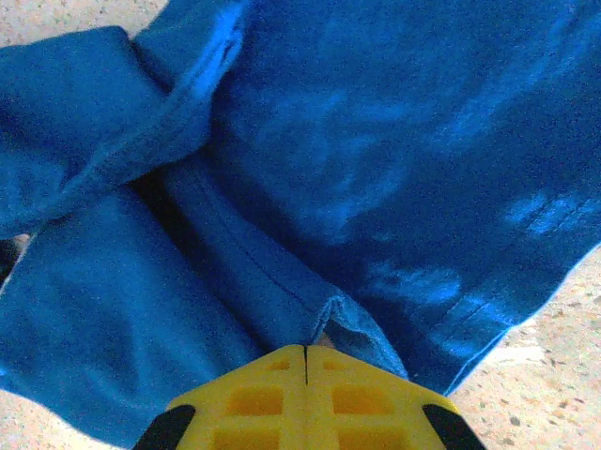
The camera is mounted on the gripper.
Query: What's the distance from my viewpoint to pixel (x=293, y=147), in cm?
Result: Its depth is about 13.5 centimetres.
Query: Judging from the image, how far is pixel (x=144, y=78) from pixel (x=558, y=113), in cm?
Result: 13.6 centimetres
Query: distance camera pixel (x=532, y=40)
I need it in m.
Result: Around 0.101 metres.
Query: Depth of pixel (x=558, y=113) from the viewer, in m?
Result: Maybe 0.104 metres.
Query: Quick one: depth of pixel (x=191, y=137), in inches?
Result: The camera is 5.4 inches from pixel (x=191, y=137).
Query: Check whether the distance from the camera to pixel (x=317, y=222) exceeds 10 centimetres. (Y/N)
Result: Y.
